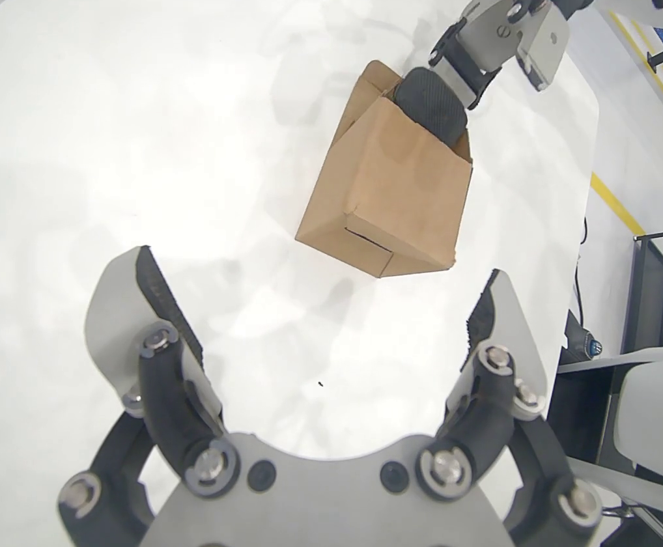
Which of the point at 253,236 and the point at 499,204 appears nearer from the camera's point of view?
the point at 253,236

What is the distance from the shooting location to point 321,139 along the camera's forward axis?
0.822 ft

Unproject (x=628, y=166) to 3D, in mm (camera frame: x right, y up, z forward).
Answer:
(1799, 642, 1750)

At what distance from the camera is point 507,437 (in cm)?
7.1

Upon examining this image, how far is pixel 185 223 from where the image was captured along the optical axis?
201 millimetres

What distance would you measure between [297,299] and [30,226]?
16.4cm

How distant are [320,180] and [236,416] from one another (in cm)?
17.3

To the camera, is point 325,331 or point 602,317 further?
point 602,317

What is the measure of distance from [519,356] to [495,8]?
211mm

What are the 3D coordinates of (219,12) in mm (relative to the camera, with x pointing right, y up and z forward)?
(-86, 198, 219)

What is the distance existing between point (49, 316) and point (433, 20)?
43.7 centimetres

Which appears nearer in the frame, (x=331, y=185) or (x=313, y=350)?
(x=331, y=185)

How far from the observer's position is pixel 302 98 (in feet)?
0.807

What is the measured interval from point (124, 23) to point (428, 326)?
0.328 metres

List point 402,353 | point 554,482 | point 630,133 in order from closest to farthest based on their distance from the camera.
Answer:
1. point 554,482
2. point 402,353
3. point 630,133

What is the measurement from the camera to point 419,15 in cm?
31.4

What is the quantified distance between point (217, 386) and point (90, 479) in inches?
5.51

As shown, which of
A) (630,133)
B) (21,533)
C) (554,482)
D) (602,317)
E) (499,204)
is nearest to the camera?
(554,482)

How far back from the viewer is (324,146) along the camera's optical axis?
0.251 m

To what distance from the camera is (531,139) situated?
1.279ft

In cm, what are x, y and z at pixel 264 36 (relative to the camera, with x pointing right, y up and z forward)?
(-5.4, 18.9, 23.4)

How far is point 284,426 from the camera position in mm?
218

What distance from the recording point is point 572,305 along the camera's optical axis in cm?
137.4
